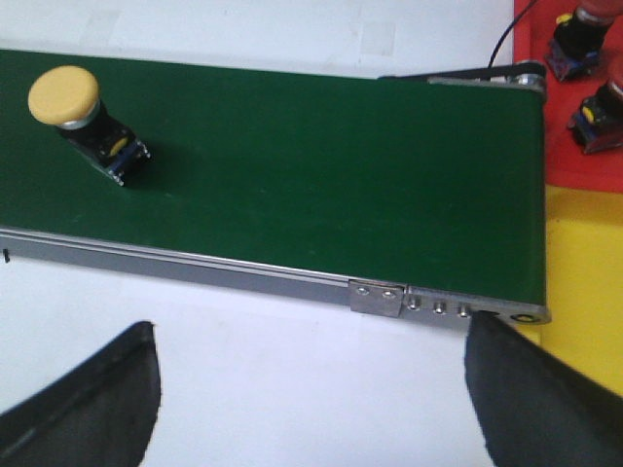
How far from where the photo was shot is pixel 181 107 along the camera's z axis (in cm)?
34.6

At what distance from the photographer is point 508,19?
0.444 meters

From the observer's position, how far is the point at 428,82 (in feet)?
1.102

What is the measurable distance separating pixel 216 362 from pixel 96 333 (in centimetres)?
9.5

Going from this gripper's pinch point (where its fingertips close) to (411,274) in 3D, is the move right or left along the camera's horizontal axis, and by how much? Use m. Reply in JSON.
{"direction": "right", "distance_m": 0.058}

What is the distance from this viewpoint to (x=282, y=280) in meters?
0.303

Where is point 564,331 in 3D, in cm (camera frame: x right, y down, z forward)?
(17.2, 7.3, 32.6)

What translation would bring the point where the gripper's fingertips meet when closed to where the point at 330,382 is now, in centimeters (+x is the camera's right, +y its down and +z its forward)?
(1.2, 7.8, 21.2)

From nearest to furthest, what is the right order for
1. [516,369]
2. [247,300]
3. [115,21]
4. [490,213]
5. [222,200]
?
1. [516,369]
2. [490,213]
3. [222,200]
4. [247,300]
5. [115,21]

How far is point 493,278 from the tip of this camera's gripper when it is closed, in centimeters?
19.0

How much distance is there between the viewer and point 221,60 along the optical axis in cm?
45.5

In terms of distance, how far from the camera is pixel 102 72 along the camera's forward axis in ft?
1.200

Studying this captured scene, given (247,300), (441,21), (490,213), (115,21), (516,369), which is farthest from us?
(115,21)

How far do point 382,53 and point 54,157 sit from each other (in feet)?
0.942

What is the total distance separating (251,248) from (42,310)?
19.0 cm

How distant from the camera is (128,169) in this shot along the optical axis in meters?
0.321

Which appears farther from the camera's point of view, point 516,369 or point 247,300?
point 247,300

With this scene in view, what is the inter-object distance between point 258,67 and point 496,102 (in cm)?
22.2

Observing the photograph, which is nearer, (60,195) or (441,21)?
(60,195)

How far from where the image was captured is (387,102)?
0.332 m

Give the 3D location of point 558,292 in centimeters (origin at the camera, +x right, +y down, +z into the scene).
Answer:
(17.4, 4.9, 33.7)

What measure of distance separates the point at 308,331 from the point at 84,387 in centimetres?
27.0

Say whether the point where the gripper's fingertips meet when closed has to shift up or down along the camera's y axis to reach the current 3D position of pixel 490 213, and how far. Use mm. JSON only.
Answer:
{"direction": "up", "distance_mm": 37}

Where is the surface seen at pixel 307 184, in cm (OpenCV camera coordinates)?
(-0.1, -2.5, 31.3)

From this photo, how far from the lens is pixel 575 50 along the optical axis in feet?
1.258

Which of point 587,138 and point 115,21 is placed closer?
point 587,138

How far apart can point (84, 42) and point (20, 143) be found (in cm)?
18.5
